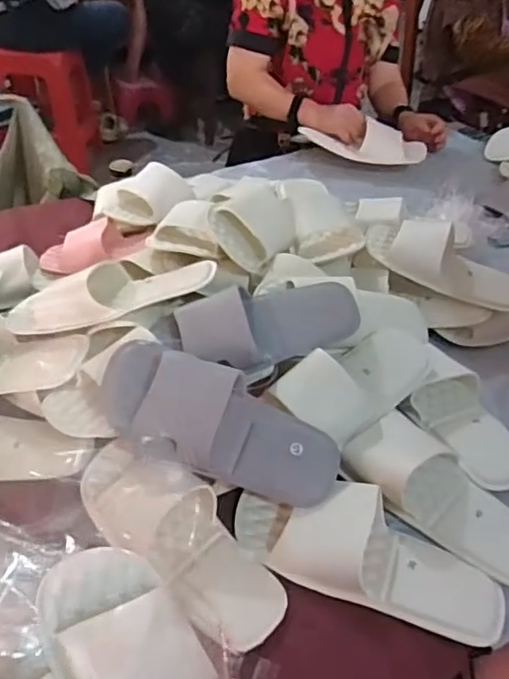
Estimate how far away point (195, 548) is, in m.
0.561
